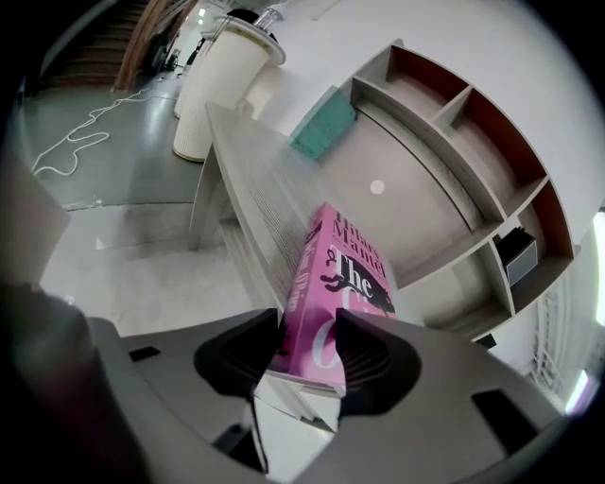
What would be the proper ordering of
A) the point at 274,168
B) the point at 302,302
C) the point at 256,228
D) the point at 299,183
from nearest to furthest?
the point at 302,302
the point at 256,228
the point at 274,168
the point at 299,183

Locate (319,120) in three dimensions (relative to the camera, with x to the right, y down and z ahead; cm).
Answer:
(4.5, -40.7, 40.0)

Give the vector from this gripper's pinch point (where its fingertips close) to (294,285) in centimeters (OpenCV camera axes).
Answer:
(-0.3, -1.4, 1.7)

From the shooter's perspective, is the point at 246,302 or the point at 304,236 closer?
the point at 304,236

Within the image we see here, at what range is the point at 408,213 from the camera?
1.327 feet

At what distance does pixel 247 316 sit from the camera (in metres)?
0.077

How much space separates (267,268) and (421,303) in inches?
21.64

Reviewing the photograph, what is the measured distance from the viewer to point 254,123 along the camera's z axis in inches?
14.47

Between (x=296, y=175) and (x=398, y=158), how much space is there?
365 mm

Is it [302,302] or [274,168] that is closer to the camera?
[302,302]

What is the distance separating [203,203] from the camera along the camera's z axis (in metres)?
0.478

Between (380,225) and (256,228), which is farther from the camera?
(380,225)

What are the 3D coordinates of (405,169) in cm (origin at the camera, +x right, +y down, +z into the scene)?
(32.6, -23.5, 38.8)

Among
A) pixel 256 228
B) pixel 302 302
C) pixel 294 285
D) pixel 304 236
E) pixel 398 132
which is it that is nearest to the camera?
pixel 302 302

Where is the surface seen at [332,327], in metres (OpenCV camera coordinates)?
(0.021, 0.067, 0.100)

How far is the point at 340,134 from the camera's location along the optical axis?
1.615 ft

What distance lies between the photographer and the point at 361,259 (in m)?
0.199

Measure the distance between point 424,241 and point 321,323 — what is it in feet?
1.552

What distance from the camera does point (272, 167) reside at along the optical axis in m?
0.257

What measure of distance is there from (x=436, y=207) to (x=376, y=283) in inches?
15.00

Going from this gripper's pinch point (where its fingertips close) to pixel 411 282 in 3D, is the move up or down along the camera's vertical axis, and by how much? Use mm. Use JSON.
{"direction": "down", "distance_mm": 56}

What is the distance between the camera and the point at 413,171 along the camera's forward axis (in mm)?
372

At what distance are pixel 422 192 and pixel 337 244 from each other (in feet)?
1.398

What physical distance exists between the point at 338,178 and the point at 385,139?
0.224m

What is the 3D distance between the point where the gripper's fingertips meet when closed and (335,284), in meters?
0.039

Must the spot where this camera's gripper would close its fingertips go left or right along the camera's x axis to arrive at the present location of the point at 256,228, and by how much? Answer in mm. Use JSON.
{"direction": "left", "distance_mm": 45}

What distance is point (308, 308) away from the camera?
0.099m
